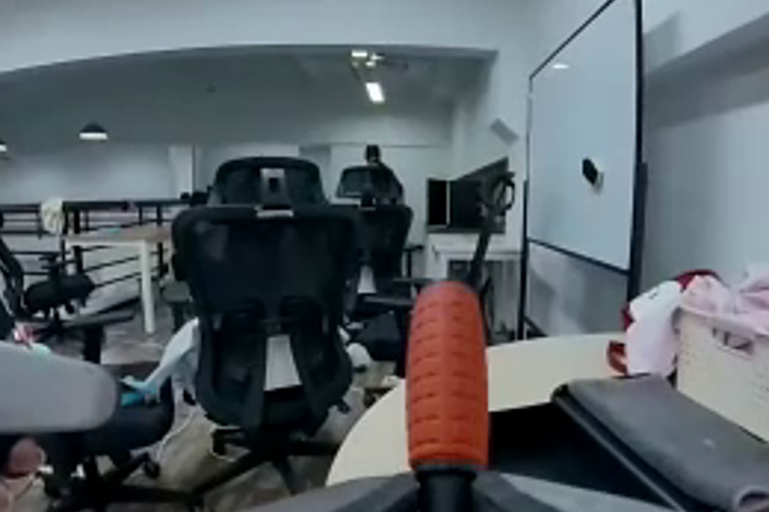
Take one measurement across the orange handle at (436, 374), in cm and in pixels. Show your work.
True size ≈ 2.2 cm
Edge pixels: (409, 374), (486, 374)
Size in the image = 486 - 409 = 77 px
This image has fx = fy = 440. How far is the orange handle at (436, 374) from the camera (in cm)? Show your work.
Distance from the camera = focal length · true size / size in the image = 440 · 2.2 / 77 = 12.6 cm
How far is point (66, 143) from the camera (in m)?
3.675
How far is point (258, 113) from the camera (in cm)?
406.1
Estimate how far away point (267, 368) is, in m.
1.193
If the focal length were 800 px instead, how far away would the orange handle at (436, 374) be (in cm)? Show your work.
Distance from the camera = focal length · true size / size in the image = 800 · 2.2 / 77 = 22.9 cm
